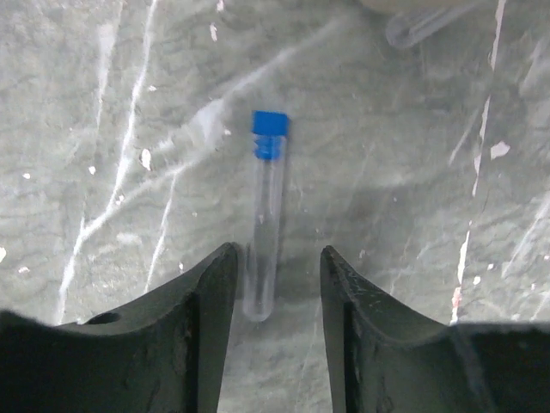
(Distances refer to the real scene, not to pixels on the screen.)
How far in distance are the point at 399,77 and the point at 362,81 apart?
1.5 cm

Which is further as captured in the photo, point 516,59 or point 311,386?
point 311,386

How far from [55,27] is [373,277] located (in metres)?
0.153

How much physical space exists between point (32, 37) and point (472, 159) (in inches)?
6.76

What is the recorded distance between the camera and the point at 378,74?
0.464 feet

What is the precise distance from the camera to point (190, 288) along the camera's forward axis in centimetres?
9.7

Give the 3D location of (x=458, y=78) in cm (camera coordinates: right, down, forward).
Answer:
(7.3, -5.1, 14.4)

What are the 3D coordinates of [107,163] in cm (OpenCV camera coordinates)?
(-6.2, -1.6, 14.1)

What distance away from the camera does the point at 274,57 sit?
0.449ft

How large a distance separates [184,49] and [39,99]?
0.054 metres

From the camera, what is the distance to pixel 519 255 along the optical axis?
0.166 meters

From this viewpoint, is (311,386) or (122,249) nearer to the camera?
(122,249)

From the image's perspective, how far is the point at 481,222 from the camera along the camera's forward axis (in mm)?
160

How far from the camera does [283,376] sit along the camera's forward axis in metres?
0.170

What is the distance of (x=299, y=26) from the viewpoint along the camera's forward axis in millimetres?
135

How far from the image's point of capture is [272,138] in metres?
0.143
